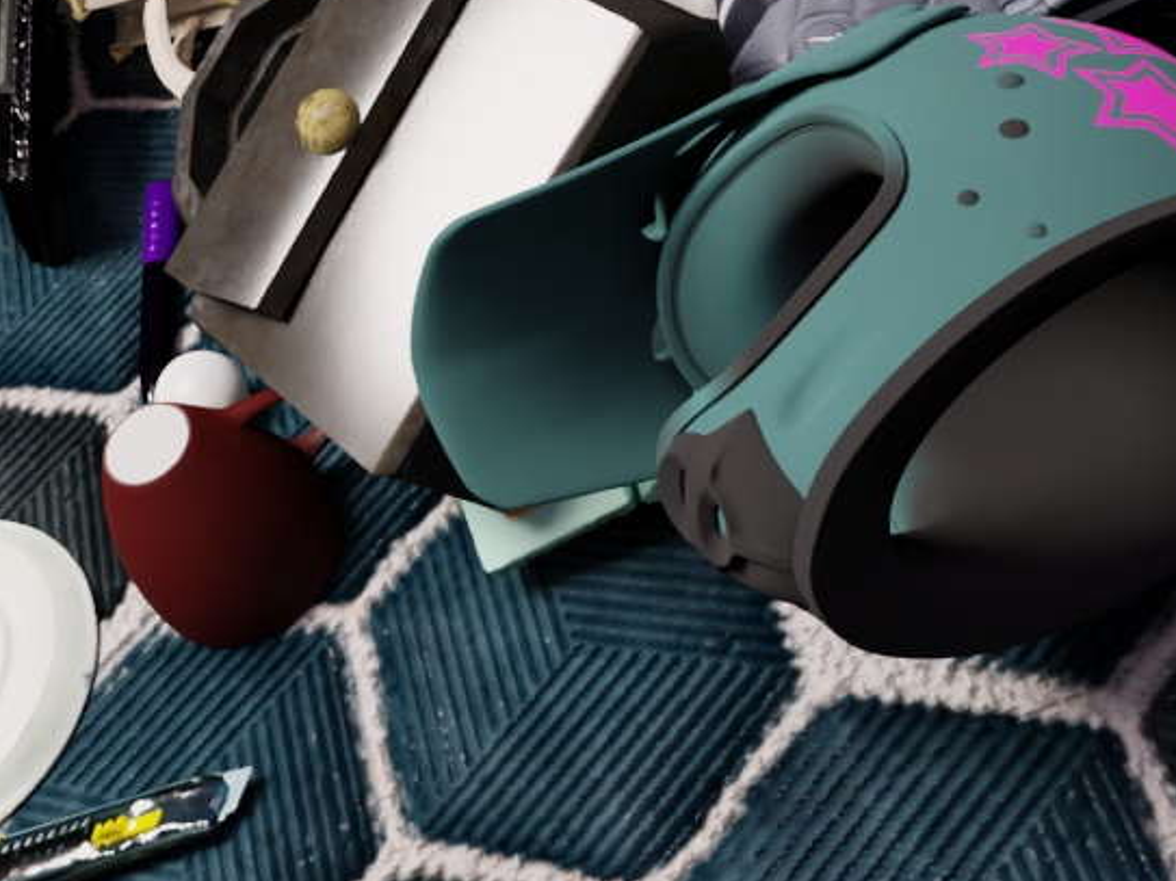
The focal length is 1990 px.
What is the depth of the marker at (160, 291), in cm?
91.9
